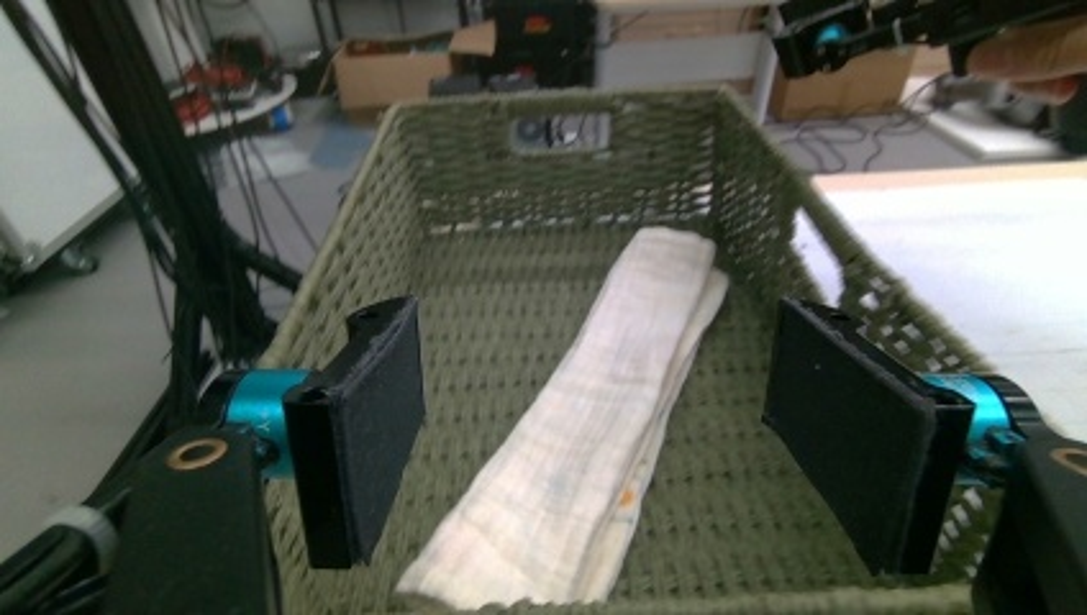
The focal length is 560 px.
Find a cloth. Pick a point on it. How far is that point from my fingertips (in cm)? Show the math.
Where the fingertips would meet: at (591, 344), depth ≈ 11.4 cm
Cloth: at (529, 541), depth ≈ 24.8 cm
Forward = object depth - fingertip depth = 24.8 - 11.4 = 13.4 cm
Right of the fingertips ≈ -1.6 cm
Down from the fingertips ≈ 9.7 cm
Total distance = √(forward² + right² + down²) = √(13.4² + (-1.6)² + 9.7²) = 16.6 cm
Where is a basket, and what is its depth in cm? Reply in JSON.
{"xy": [488, 221], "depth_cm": 48.8}
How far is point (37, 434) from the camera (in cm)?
127.2
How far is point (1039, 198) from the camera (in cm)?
51.6
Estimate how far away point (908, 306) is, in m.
0.22
